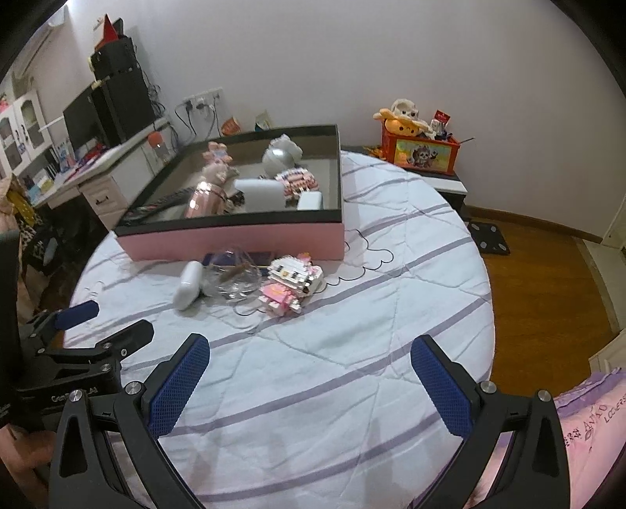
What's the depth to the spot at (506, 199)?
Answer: 114.0 centimetres.
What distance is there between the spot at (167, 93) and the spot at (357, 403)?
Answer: 151.6 centimetres.
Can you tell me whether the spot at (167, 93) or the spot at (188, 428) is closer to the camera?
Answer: The spot at (188, 428).
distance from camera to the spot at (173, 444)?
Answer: 13.0 centimetres.
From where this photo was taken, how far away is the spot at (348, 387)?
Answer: 15.7 centimetres.
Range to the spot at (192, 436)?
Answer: 13.6 centimetres.
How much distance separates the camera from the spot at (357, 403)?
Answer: 14.9 centimetres.
